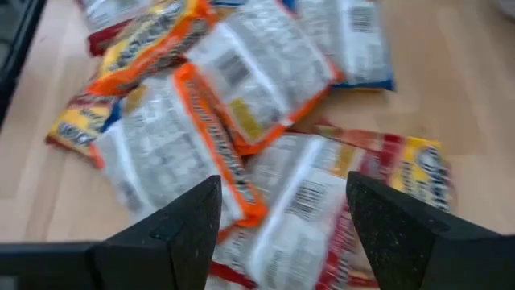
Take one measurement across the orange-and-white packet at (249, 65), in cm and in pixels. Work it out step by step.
True size ≈ 11.4 cm
Edge pixels: (216, 25), (295, 120)
Apparent size = sqrt((295 - 216)^2 + (120 - 25)^2) = 124 px
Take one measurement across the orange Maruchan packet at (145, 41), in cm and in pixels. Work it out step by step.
True size ≈ 5.5 cm
Edge pixels: (131, 22), (164, 67)
Apparent size = sqrt((164 - 131)^2 + (67 - 22)^2) = 56 px
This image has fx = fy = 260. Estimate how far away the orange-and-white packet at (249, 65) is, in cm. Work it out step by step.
Distance = focal length * true size / apparent size = 260 * 11.4 / 124 = 23.9 cm
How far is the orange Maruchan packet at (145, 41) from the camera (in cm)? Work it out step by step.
Distance = focal length * true size / apparent size = 260 * 5.5 / 56 = 25.5 cm
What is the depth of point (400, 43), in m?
0.291
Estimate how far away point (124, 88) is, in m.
0.254
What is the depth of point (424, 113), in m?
0.258
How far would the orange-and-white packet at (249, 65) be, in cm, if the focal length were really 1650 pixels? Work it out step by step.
Distance = focal length * true size / apparent size = 1650 * 11.4 / 124 = 151.7 cm
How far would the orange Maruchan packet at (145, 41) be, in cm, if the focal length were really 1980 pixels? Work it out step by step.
Distance = focal length * true size / apparent size = 1980 * 5.5 / 56 = 194.5 cm
